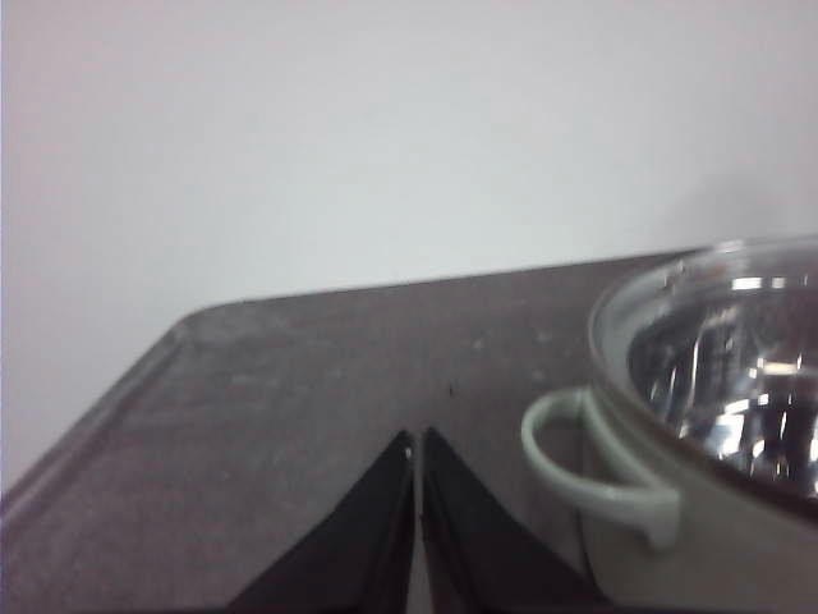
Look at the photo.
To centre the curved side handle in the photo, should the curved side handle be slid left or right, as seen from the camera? left
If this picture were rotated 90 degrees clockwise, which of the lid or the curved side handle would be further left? the curved side handle
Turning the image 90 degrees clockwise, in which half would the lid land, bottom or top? bottom
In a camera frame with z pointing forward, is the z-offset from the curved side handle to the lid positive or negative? positive
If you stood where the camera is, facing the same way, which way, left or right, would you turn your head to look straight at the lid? right
